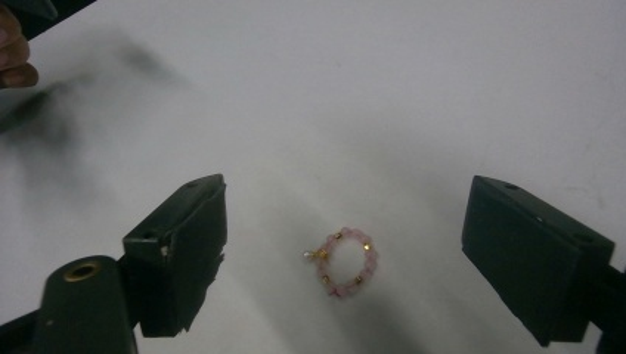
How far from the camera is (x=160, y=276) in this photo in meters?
0.064

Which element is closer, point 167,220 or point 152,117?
point 167,220

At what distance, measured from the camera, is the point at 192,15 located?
0.287 metres

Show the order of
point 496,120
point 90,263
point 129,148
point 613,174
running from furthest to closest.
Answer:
point 129,148, point 496,120, point 613,174, point 90,263

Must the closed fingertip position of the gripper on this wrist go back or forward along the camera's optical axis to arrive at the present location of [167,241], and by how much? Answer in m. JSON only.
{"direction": "back", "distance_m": 0.048}

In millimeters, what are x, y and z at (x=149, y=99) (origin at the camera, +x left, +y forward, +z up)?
(119, 235, 58)

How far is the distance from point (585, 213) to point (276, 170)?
5.44 inches

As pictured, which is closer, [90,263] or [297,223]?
[90,263]

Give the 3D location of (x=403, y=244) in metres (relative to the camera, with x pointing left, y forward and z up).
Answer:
(-0.040, 0.138, -0.029)

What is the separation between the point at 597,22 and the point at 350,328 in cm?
20.9

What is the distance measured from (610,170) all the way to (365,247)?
0.353 feet

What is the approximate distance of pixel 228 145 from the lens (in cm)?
19.3

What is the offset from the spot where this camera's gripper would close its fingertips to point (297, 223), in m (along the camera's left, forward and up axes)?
(0.016, 0.043, -0.014)

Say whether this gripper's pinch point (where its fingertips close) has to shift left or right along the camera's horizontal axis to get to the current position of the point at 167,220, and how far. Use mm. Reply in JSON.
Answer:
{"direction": "left", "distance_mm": 40}

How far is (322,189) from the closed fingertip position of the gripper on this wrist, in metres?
0.050

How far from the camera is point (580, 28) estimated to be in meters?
0.176

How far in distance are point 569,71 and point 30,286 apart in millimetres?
307

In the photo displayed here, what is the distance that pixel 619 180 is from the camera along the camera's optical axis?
131 mm

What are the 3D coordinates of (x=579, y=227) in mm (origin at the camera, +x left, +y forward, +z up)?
(-56, 66, -10)

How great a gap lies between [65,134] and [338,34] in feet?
0.702

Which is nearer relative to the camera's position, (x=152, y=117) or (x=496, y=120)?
(x=496, y=120)

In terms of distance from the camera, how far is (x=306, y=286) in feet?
0.454

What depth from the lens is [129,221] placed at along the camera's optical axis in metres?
0.180

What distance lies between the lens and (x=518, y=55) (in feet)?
0.580

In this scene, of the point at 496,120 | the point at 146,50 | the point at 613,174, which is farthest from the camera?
the point at 146,50

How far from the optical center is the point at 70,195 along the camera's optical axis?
0.663 ft

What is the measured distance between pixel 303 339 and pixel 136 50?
27.4cm
